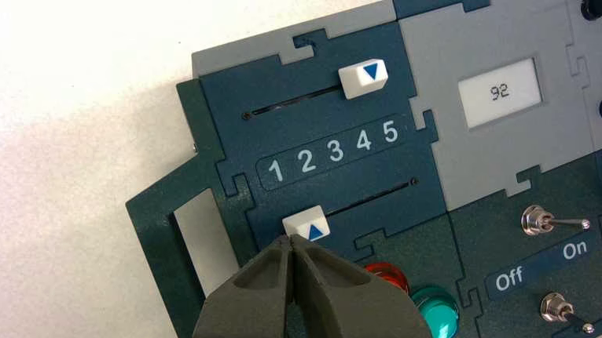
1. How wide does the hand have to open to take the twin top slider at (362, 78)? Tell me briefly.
Something like 1.4 cm.
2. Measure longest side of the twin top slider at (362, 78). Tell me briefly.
2.0 cm end to end.
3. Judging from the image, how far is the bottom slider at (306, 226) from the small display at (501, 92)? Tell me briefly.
About 13.0 cm, straight-line.
